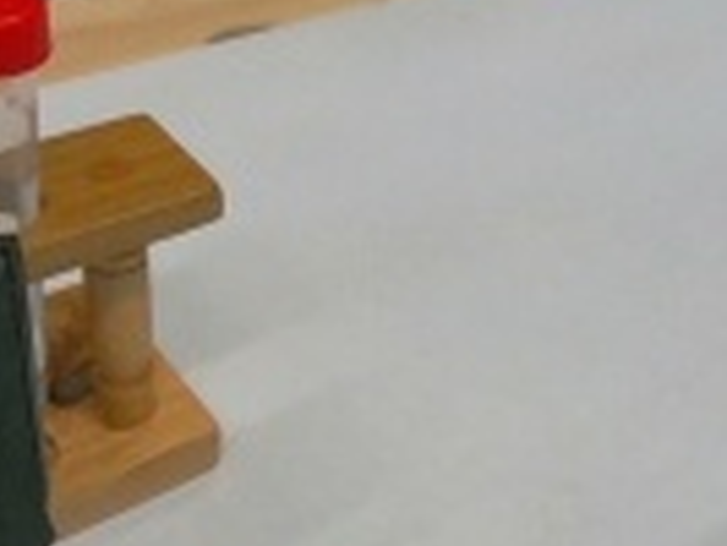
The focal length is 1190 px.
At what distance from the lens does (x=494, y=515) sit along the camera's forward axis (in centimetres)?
30.2

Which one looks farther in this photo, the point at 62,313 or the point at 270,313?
the point at 270,313

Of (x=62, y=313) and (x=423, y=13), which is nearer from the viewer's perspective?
(x=62, y=313)

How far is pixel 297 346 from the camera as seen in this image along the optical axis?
34.5 centimetres

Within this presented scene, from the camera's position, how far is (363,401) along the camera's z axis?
1.082 ft

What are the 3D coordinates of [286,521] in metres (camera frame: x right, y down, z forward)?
(-0.018, 0.061, 0.296)

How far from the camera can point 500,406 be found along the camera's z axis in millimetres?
332

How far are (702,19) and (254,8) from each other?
0.205 m

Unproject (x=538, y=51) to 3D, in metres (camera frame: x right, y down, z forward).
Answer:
(0.075, -0.093, 0.494)

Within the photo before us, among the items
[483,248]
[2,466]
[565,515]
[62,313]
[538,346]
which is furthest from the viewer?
[483,248]

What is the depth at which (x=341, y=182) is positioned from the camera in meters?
0.410

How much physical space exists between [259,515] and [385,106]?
199 millimetres

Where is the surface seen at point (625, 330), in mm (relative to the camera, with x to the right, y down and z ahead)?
(81, 18, 360)

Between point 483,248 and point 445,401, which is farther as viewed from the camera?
point 483,248

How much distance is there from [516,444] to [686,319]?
82 mm

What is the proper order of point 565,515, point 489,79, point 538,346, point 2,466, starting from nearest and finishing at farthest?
point 2,466, point 565,515, point 538,346, point 489,79

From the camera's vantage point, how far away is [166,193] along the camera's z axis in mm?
255

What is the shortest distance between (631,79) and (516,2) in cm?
7.4

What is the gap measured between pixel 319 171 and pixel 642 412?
14.4 centimetres

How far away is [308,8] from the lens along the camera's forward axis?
549 millimetres

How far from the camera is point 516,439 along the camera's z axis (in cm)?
32.3

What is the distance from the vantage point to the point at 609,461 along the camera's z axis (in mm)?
319
